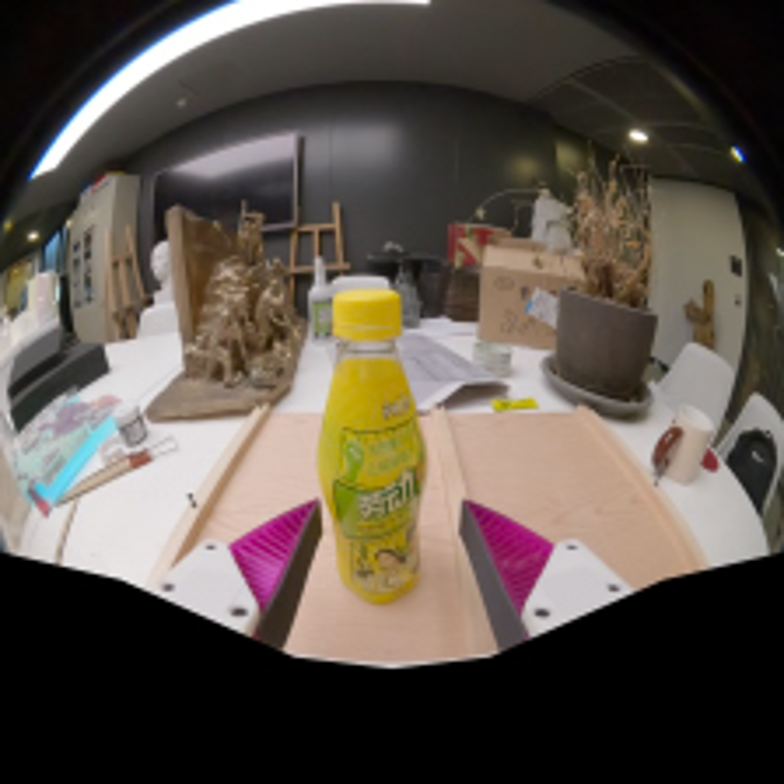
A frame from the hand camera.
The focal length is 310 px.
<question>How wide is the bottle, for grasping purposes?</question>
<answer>~51 mm</answer>
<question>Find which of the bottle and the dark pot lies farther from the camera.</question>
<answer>The dark pot</answer>
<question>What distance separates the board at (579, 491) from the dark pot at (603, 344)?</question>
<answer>~277 mm</answer>
